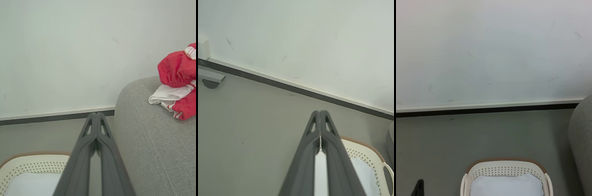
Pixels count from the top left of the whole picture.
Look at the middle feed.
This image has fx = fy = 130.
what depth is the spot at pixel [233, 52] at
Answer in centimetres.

73.4 centimetres

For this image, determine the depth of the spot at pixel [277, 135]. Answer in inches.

23.4 inches

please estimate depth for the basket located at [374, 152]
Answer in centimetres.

45.5 centimetres

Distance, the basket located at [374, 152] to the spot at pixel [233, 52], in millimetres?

800 millimetres

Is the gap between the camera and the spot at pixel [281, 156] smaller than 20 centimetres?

Nope

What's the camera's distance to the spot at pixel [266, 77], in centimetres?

78.4 centimetres

